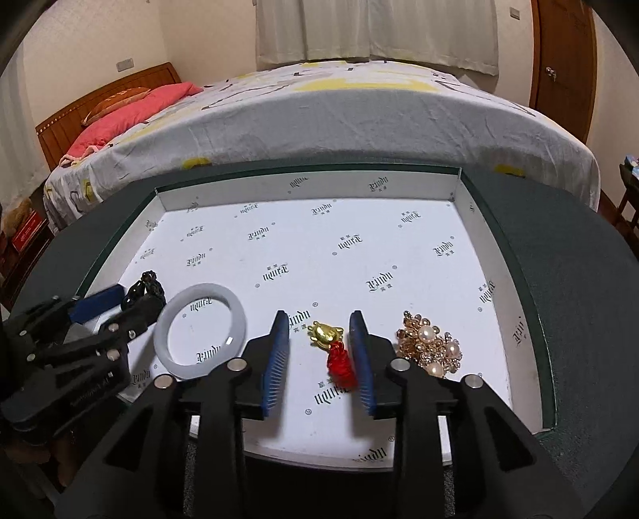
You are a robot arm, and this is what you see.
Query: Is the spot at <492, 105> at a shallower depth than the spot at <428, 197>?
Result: No.
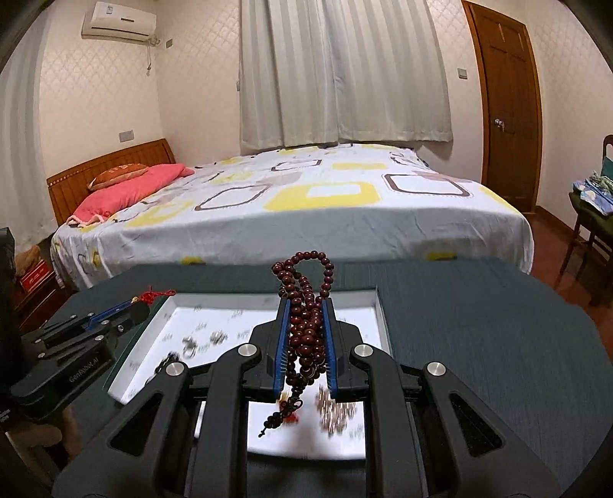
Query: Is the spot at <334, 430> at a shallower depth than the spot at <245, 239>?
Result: Yes.
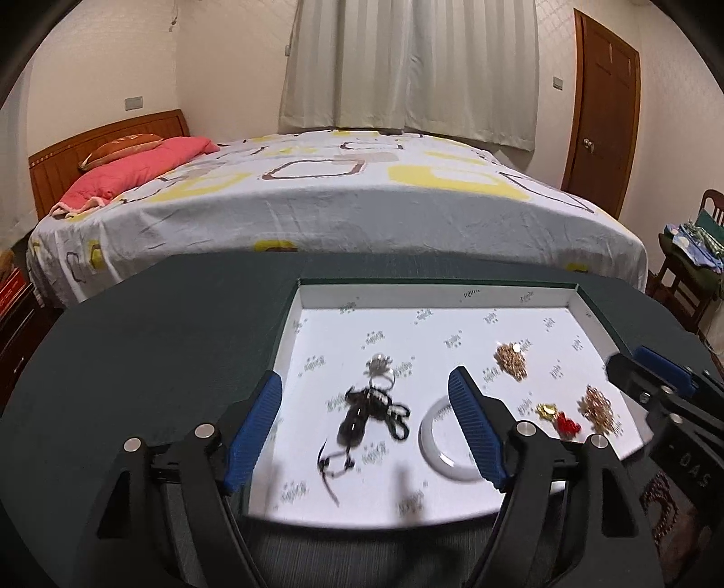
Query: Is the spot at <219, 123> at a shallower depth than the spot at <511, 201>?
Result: No.
